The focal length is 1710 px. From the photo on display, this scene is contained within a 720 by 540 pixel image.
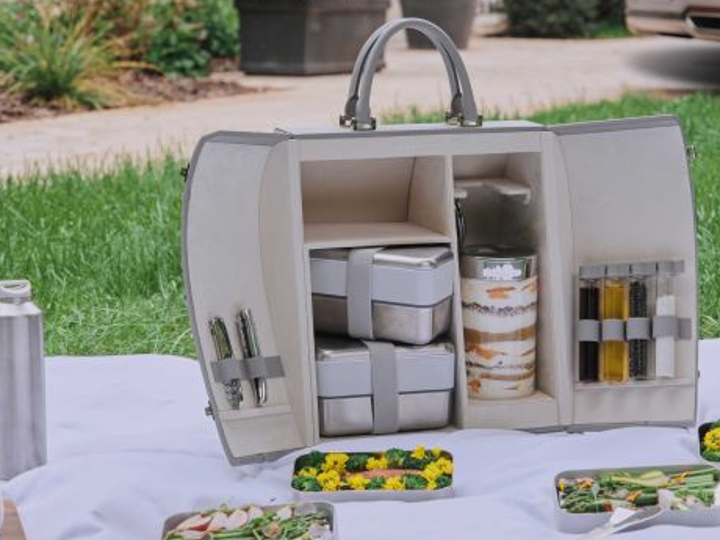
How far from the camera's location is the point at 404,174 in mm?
3284

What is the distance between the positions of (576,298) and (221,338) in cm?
66

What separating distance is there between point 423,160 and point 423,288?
0.91 feet

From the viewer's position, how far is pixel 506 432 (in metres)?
3.09

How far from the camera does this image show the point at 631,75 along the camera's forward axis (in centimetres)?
1001

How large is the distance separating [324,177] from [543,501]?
0.86 m

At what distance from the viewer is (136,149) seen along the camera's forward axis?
680cm

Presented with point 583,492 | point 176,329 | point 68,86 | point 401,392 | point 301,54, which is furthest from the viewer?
point 301,54

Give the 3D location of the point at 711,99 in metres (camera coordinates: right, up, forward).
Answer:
(1.67, 0.81, 8.12)

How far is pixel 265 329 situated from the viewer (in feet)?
10.00

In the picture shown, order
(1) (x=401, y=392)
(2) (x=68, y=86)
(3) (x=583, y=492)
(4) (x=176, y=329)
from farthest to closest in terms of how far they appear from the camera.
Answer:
(2) (x=68, y=86) > (4) (x=176, y=329) > (1) (x=401, y=392) > (3) (x=583, y=492)

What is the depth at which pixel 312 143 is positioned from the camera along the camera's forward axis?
2932 millimetres

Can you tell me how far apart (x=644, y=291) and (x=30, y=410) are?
1.11 metres

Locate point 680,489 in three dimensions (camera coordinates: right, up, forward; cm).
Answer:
(48, -33, 258)

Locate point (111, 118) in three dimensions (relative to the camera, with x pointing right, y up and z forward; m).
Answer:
(-1.16, 0.71, 8.01)

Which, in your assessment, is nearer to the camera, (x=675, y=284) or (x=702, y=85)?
(x=675, y=284)

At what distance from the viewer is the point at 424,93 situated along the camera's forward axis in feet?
29.8

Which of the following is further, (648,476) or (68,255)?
(68,255)

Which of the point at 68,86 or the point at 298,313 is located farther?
the point at 68,86

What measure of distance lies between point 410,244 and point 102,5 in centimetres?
627

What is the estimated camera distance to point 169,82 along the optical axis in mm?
9257

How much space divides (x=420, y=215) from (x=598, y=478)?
757 mm

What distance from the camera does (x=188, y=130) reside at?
295 inches
